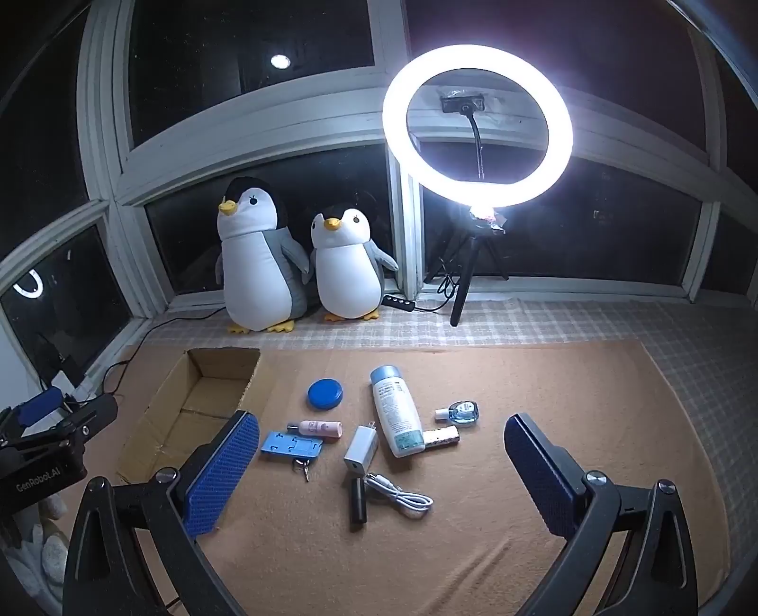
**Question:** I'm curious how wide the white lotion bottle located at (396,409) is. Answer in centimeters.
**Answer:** about 4.6 centimeters

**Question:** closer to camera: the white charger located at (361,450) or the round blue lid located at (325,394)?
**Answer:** the white charger

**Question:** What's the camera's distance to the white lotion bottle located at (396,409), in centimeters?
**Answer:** about 34.9 centimeters

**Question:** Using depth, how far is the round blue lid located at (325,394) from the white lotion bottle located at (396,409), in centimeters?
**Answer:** about 11.1 centimeters

